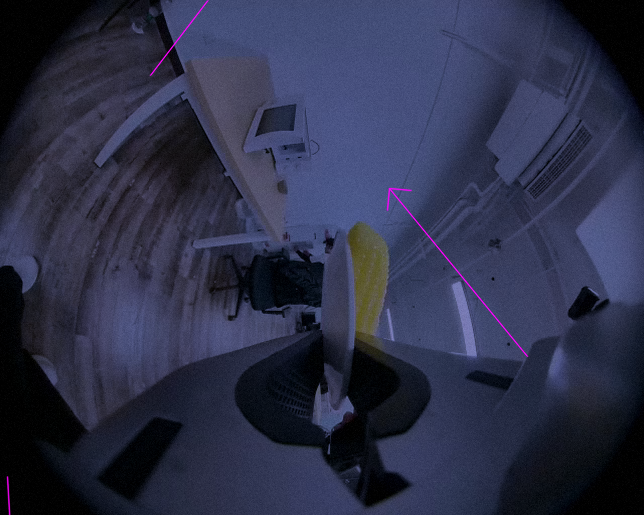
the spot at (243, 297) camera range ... 1.48 metres
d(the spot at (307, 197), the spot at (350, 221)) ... 0.82 metres
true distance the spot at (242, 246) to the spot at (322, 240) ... 1.14 metres
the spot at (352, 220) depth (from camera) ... 2.29 metres
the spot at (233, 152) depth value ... 0.42 metres
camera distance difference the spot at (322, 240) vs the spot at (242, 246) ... 0.66 metres
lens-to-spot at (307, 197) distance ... 1.82 metres
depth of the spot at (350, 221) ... 2.32 metres
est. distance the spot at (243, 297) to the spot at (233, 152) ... 1.43 metres
